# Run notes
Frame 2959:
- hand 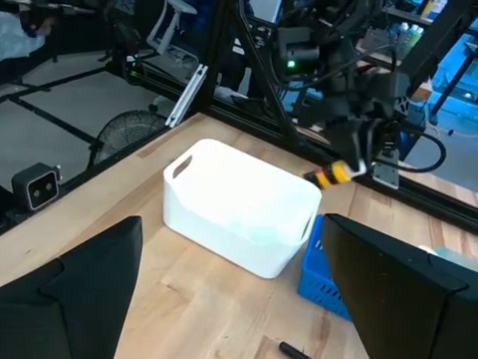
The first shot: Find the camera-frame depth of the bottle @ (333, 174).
50.2 cm.
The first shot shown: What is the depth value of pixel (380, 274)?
8.6 cm.
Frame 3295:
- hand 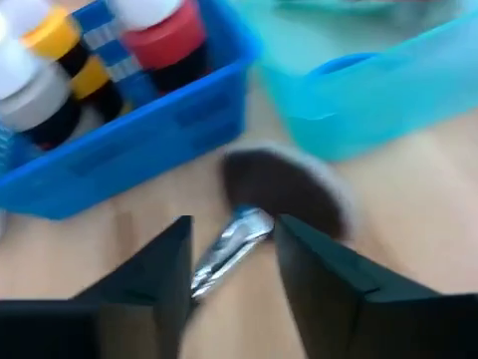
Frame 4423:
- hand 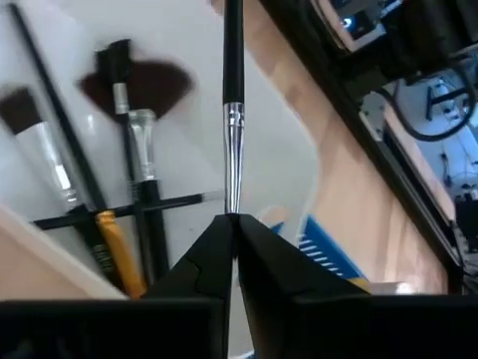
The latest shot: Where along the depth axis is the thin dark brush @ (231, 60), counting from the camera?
11.5 cm.
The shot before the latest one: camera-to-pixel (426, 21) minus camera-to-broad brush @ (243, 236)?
4.3 cm.
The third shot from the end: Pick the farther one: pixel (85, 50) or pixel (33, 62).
Pixel (85, 50).
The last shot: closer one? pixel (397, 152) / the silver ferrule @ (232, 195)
The silver ferrule @ (232, 195).
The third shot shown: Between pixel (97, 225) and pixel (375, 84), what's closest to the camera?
Pixel (97, 225).
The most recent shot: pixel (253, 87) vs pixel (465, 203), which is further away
Pixel (465, 203).
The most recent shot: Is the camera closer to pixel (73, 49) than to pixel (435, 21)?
Yes.
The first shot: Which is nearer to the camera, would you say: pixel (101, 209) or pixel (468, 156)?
Pixel (101, 209).
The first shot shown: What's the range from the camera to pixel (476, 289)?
6.6 cm.
